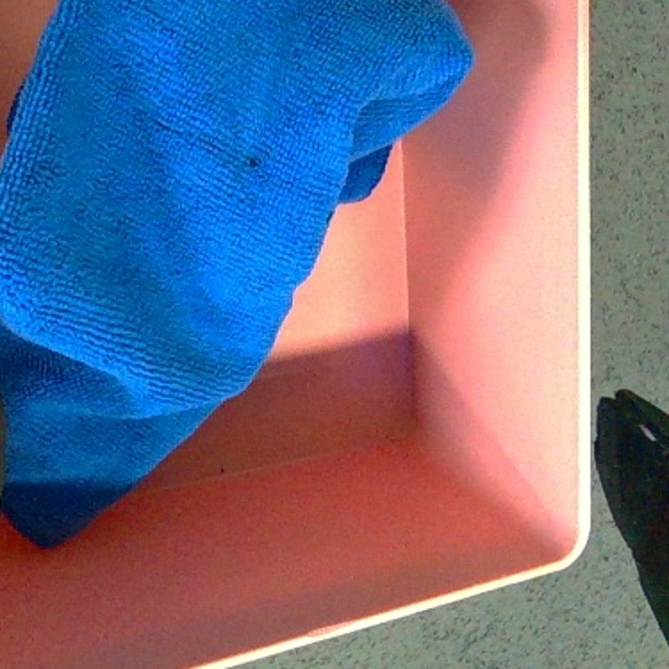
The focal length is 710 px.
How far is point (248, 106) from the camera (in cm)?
20.6
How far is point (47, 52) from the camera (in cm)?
19.9
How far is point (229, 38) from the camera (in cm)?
20.6
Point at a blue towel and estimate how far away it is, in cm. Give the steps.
Pixel: (195, 204)
Endpoints: (15, 100), (292, 296)
Size in pixels = √((292 - 15)² + (296 - 100)²) = 339 px
Physical size ≈ 9.8 cm
Distance from the camera = focal length · physical size / size in pixels = 710 · 9.8 / 339 = 20.5 cm
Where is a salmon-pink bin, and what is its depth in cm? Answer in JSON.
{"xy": [498, 204], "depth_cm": 25.8}
